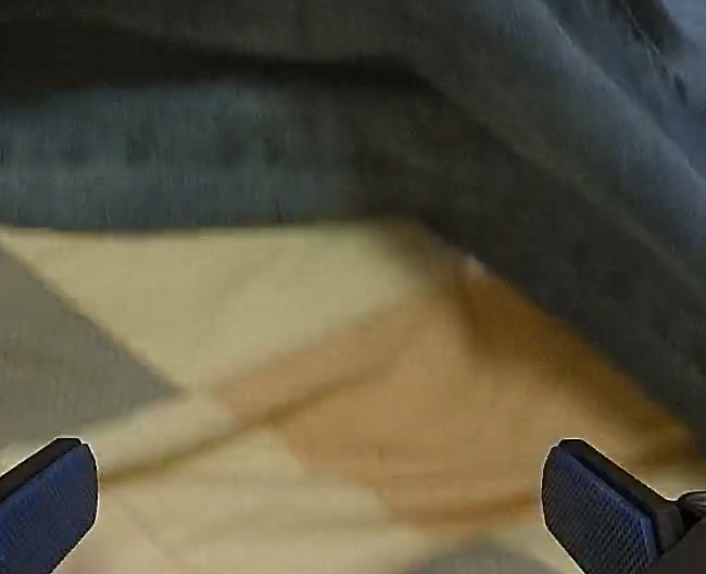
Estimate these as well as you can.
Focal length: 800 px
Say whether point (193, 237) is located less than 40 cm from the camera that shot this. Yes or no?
yes

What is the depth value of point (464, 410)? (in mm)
276 mm

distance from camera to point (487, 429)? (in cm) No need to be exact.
27 cm

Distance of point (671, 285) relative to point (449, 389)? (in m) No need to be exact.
0.09 m

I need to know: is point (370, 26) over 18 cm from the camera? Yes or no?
yes

